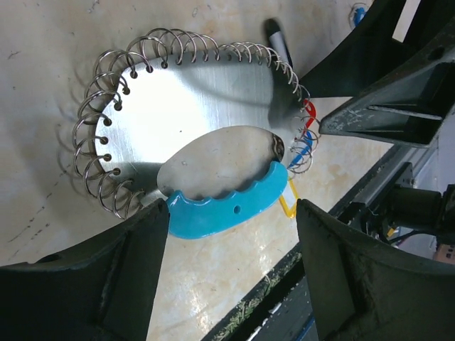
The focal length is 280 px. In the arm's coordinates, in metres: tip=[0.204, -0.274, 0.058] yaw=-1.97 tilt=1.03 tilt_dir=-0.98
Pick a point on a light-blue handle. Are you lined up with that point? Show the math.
Light-blue handle: pixel (195, 219)
Spot straight below the gripper: (191, 197)
Gap right in the picture ≈ 0.002 m
Gap up in the picture ≈ -0.014 m
Picture right, in the arm's axes = (cos(yaw), sin(yaw)) = (cos(-1.97), sin(-1.97)) = (-0.389, -0.921)
Picture up, in the arm's axes = (-sin(yaw), cos(yaw)) = (0.921, -0.389)
Move = gap right × picture right + gap up × picture up = 0.002 × (-0.389, -0.921) + (-0.014) × (0.921, -0.389) = (-0.014, 0.004) m
Goal = tip + move = (0.204, -0.274) + (-0.014, 0.004) = (0.190, -0.270) m
Distance to move = √((-0.014)² + 0.004²) = 0.015 m
Lined up (within 0.02 m)? 0.015 < 0.02, so yes
